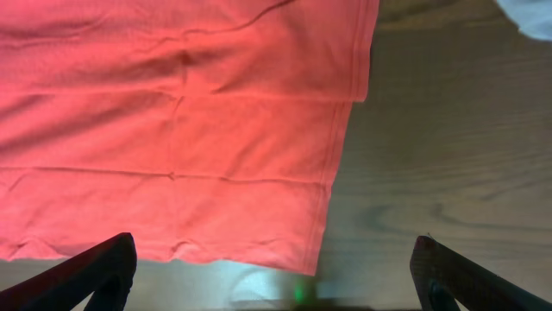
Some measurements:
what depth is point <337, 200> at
0.30 m

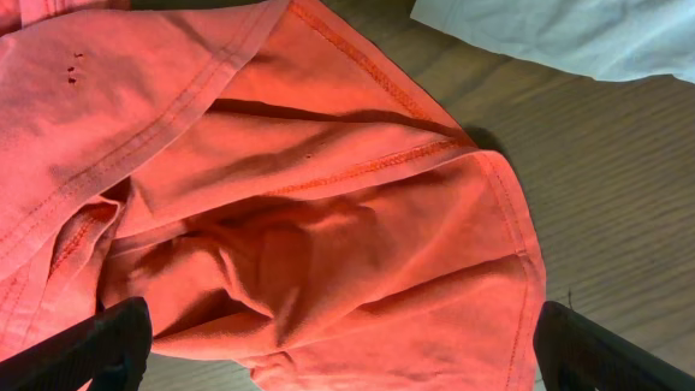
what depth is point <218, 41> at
0.20 m

